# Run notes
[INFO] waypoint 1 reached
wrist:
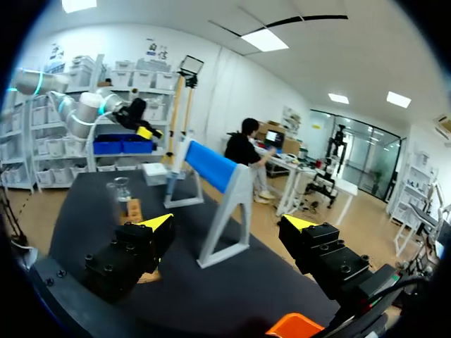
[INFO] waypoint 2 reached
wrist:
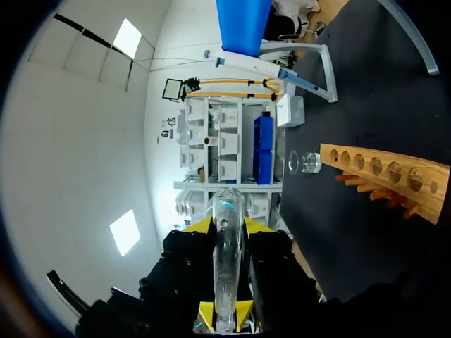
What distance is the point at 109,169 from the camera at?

About 1.55 metres.

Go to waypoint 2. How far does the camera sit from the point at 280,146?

About 2.03 metres.

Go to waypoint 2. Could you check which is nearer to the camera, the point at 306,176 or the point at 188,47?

The point at 306,176.

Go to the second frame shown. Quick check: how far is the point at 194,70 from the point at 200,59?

About 0.26 metres.

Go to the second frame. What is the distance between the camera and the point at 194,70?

About 2.15 metres.

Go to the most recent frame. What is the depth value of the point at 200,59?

About 2.11 metres.

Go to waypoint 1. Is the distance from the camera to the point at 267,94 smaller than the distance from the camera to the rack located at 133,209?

No.

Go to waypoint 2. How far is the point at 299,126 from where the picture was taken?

About 0.50 metres.

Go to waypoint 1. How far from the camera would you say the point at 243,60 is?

About 2.70 metres.

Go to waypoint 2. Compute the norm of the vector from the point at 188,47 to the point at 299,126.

About 2.78 metres.

